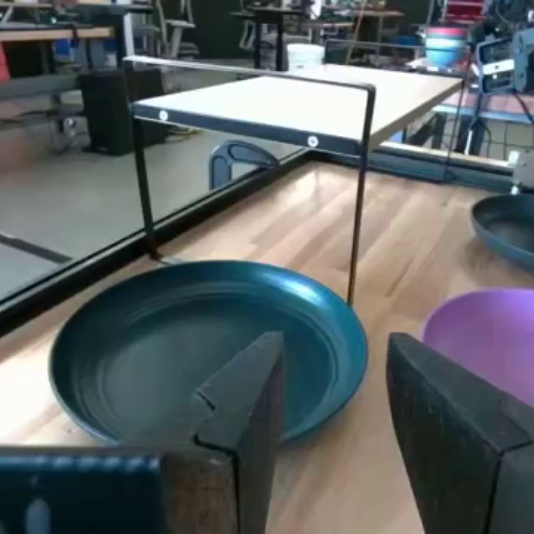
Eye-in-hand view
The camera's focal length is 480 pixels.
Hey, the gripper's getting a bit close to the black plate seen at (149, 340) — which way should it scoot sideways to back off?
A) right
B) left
A)
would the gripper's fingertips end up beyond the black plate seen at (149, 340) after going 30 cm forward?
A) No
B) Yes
B)
